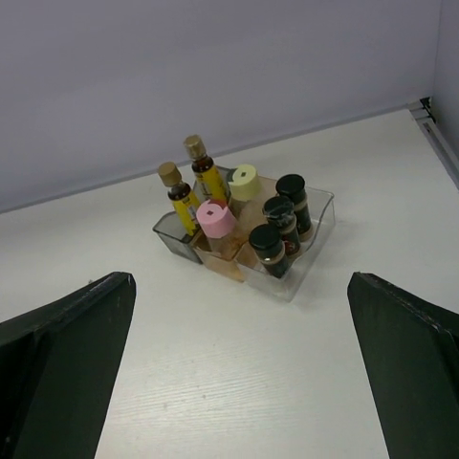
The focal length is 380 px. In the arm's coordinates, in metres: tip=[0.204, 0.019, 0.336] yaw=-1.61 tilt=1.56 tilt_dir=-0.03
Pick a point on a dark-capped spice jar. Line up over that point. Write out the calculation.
Dark-capped spice jar: at (277, 209)
Going straight down, the gripper lands at: (330, 445)
Gap right in the image ~ -0.020 m
Gap up in the image ~ 0.252 m
Image right, in the arm's axes = (cos(yaw), sin(yaw)) = (cos(-1.61), sin(-1.61)) = (-0.039, -0.999)
Image up, in the arm's axes = (-sin(yaw), cos(yaw)) = (0.999, -0.039)
Move = gap right * image right + gap up * image up = -0.020 * (-0.039, -0.999) + 0.252 * (0.999, -0.039) = (0.253, 0.010) m
Target = tip + move = (0.204, 0.019) + (0.253, 0.010) = (0.457, 0.029) m
Length of the move = sqrt(0.253**2 + 0.010**2) = 0.253 m
Lined up before the move (within 0.02 m)? 0.253 >= 0.02, so no
